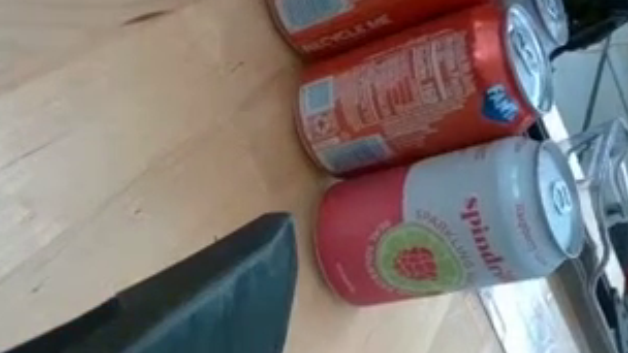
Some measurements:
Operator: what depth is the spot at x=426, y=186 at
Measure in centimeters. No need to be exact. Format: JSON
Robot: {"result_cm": 30}
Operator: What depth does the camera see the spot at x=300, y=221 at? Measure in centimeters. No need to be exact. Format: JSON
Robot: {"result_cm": 34}
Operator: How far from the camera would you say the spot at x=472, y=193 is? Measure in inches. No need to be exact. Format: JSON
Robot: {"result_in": 11}
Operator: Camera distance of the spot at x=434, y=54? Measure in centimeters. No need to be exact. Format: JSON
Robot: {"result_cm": 30}
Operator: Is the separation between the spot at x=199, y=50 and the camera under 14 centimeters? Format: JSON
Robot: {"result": false}
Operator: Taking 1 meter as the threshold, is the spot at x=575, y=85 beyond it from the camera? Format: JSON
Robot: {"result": true}
